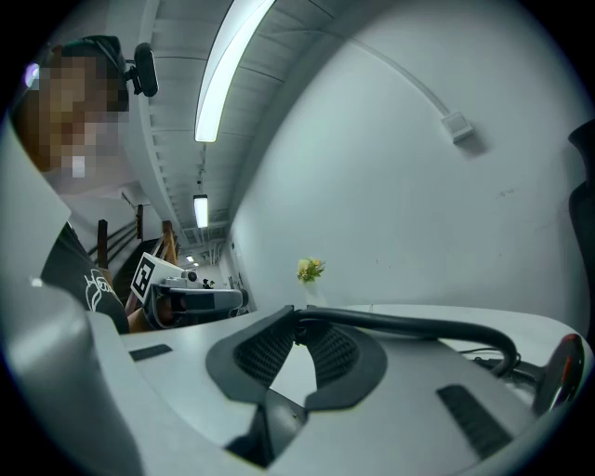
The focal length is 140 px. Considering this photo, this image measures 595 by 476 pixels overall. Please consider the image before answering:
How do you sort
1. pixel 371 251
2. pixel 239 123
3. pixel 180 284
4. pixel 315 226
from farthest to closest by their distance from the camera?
1. pixel 239 123
2. pixel 315 226
3. pixel 371 251
4. pixel 180 284

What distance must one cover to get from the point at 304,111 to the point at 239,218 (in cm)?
194.3

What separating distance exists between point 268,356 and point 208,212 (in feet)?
10.811

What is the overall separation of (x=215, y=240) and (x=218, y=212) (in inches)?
39.41

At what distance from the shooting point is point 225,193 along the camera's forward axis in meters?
2.337

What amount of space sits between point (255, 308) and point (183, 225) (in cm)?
245.4

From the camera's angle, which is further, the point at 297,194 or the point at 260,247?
the point at 260,247

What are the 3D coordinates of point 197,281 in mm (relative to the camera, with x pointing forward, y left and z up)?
(212, 180, -76)

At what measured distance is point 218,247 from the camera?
3.749m

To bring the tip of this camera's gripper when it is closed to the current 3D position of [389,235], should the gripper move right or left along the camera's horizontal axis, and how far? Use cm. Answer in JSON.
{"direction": "right", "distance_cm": 40.3}

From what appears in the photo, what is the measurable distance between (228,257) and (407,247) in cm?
396.6

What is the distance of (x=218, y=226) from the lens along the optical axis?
3066 millimetres

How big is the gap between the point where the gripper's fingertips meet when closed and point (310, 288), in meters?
0.591

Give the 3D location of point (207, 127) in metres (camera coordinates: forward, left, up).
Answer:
(0.814, 0.715, 0.867)

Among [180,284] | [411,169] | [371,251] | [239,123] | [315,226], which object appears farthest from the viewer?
[239,123]

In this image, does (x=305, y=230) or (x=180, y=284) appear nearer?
(x=180, y=284)

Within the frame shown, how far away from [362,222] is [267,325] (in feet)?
2.239

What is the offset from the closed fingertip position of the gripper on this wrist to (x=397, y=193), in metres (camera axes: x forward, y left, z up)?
(0.395, -0.415, 0.239)

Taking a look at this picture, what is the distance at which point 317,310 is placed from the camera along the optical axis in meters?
0.092

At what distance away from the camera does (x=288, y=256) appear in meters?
1.245

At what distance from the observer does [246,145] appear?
5.004 ft

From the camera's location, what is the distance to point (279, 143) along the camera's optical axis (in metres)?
1.075

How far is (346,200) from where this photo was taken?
2.310 feet

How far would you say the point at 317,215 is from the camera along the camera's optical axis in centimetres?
88.9

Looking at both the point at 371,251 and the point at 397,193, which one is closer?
the point at 397,193

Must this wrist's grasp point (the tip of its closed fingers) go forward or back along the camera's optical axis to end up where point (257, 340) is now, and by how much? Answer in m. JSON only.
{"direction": "back", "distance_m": 0.045}

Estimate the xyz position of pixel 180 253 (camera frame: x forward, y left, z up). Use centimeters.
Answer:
(316.8, 323.3, -40.4)
